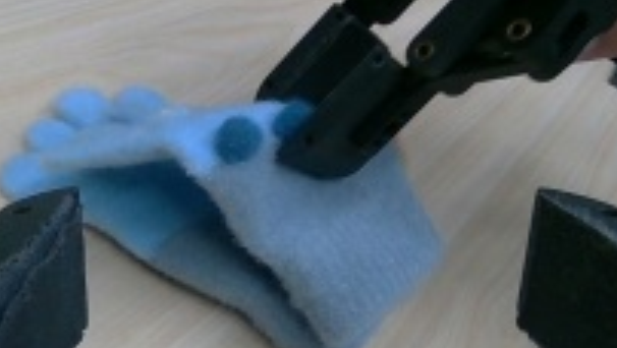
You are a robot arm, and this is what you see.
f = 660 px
(1) Camera-to-glove at (319, 251) range? [meters] Reply in plain English.
Solution: The glove at (319, 251) sits about 0.175m away.
(2) I'd like the distance from the camera to pixel (539, 282). [meters] Reply in plain English.
Solution: That's 0.100m.
(3) What's the depth to pixel (542, 276)? [meters] Reply in plain English.
Solution: Estimated at 0.098m.
